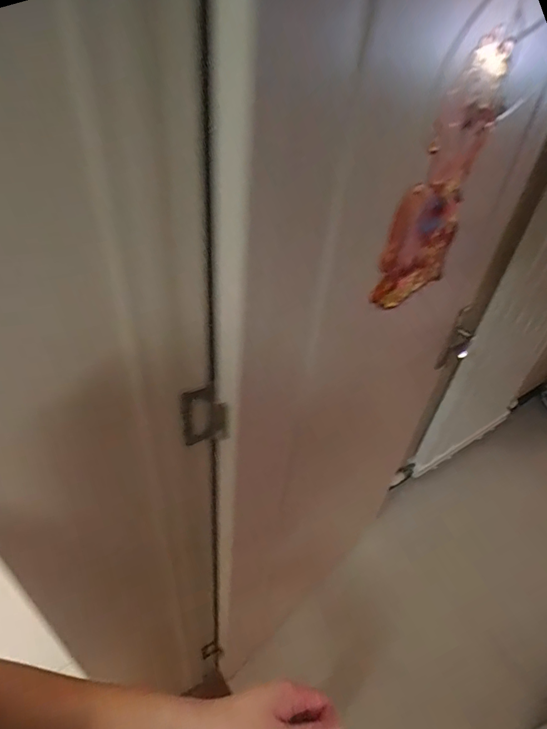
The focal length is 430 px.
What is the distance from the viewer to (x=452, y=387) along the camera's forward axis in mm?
1448

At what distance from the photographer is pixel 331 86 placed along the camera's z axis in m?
0.358

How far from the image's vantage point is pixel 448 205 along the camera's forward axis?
2.101 ft

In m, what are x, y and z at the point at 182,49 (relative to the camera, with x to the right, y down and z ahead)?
(-0.060, -0.207, 0.278)

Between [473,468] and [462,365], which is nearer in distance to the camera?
[462,365]

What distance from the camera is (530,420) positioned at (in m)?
2.237

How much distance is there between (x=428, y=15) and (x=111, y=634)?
88.3cm

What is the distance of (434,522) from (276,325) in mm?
1999

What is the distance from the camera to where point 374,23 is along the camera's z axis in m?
0.353

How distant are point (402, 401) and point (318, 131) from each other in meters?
0.807

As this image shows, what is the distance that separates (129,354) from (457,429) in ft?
4.810

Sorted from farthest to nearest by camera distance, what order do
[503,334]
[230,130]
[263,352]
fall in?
1. [503,334]
2. [263,352]
3. [230,130]

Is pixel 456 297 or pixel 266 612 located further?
pixel 266 612

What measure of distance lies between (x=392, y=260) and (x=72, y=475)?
523 mm

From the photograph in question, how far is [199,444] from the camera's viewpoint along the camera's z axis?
59.0 cm

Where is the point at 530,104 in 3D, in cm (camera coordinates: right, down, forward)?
(41.5, -42.1, 68.6)

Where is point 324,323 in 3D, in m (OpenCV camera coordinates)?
(0.067, -0.054, 0.559)

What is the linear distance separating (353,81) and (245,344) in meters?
0.277

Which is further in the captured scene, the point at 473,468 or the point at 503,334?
the point at 473,468

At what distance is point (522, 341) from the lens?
1404mm

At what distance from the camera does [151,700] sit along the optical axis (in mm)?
363

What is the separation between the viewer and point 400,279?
648 mm

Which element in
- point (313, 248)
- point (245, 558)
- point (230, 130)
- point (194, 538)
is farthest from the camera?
point (245, 558)
